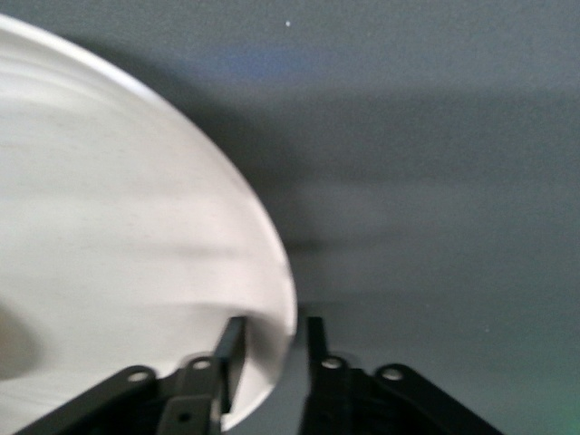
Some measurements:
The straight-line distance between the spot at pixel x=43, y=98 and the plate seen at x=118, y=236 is 5.1 centimetres.
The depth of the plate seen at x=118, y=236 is 13.1 centimetres.
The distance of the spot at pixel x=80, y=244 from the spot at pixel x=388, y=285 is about 12.9 centimetres.
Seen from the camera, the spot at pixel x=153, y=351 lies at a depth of 15.8 centimetres.
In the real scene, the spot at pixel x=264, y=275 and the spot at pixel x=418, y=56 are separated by 9.1 centimetres, point to point.
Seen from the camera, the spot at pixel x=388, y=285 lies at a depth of 15.9 centimetres.
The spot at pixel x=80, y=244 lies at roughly 13.3 centimetres from the camera.
